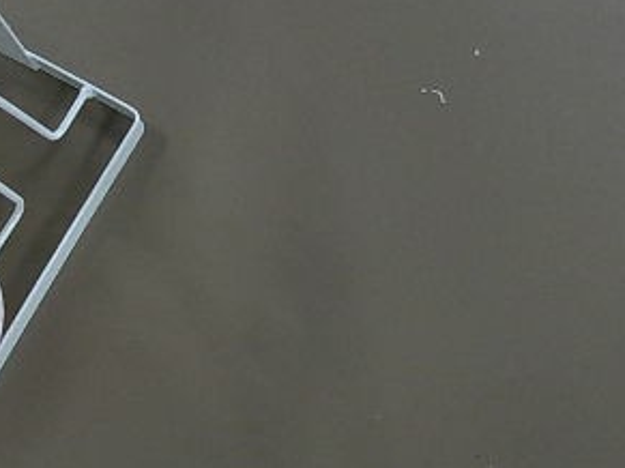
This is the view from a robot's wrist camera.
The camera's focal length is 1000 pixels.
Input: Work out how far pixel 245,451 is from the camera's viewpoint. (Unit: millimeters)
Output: 403 mm
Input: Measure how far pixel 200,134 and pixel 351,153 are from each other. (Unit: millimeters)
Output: 65 mm
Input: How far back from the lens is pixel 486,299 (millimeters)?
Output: 417 mm
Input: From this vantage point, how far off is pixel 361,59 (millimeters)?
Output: 437 mm
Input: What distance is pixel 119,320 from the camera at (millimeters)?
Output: 412 mm
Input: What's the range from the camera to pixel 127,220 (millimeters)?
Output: 421 mm
